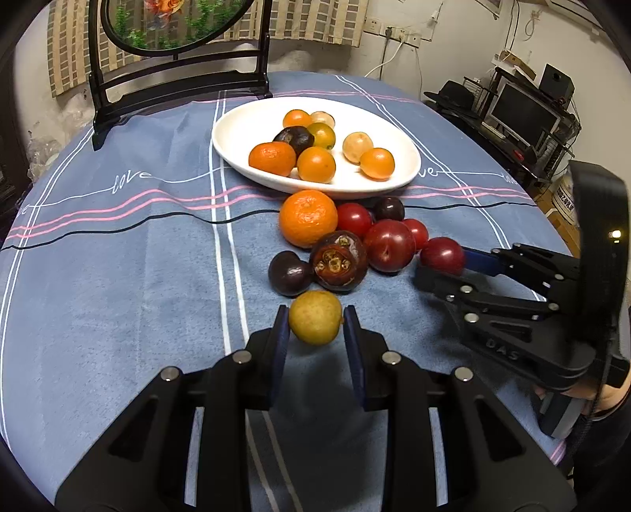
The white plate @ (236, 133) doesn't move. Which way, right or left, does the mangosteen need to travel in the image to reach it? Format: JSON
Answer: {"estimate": "left"}
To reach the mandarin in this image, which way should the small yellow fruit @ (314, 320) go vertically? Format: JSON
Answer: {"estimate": "up"}
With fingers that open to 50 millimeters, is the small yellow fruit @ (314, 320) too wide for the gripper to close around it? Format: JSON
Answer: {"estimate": false}
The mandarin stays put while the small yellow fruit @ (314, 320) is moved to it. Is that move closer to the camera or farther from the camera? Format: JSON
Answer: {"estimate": "farther"}
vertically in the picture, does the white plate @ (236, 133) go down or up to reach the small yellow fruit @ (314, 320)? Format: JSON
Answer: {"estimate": "down"}
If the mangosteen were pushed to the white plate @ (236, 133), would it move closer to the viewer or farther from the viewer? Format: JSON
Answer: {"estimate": "farther"}
